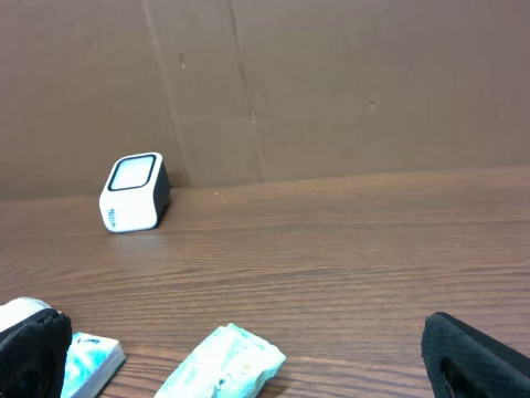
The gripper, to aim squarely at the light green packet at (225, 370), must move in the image down.
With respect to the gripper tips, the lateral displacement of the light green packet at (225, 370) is 21 mm left.
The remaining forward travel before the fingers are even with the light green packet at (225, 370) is 116 mm.
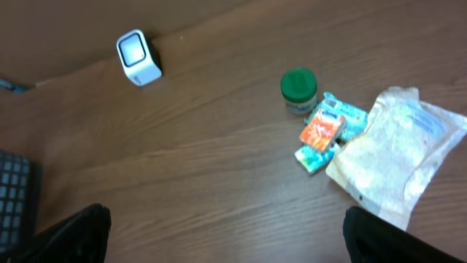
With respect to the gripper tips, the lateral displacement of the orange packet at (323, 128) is 163 mm right.
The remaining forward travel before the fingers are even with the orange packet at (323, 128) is 317 mm.
